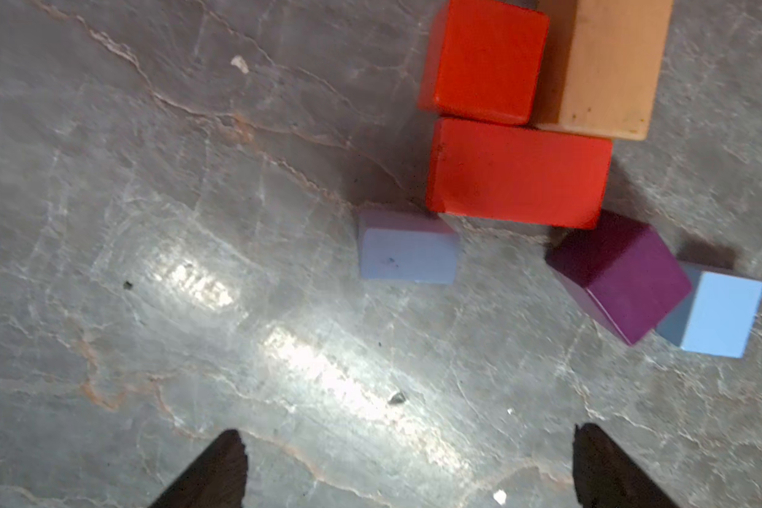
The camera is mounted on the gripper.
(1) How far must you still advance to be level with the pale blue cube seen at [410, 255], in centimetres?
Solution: ~4.0 centimetres
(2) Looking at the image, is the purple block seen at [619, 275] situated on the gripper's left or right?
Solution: right
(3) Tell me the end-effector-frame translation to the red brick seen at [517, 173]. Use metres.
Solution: right 0.035 metres / up 0.037 metres / forward 0.065 metres
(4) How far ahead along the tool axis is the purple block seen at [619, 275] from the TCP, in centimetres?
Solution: ~4.8 centimetres
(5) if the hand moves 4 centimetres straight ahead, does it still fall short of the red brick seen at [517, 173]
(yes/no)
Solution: yes
